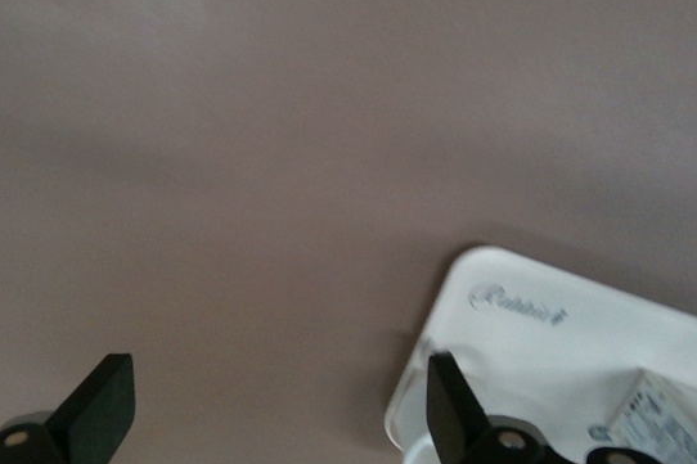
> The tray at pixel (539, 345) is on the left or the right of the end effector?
right
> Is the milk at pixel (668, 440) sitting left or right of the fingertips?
right
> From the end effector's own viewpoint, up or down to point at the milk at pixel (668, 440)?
down
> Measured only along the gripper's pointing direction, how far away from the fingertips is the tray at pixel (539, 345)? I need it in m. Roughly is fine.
0.28
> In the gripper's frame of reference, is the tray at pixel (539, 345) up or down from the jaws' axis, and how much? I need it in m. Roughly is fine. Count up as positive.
-0.10
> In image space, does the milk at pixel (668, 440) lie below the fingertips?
yes
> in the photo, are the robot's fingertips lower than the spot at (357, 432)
no
